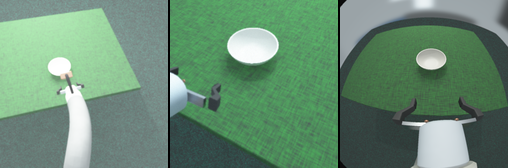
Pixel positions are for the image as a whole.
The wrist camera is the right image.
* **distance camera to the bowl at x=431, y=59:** 0.366 metres.
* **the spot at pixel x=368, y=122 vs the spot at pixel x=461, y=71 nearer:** The spot at pixel x=461, y=71.
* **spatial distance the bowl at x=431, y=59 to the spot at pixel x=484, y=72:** 0.305 metres.
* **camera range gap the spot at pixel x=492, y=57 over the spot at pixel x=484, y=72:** 1.122 metres.
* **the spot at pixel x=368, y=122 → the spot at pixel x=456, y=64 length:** 1.577 metres.
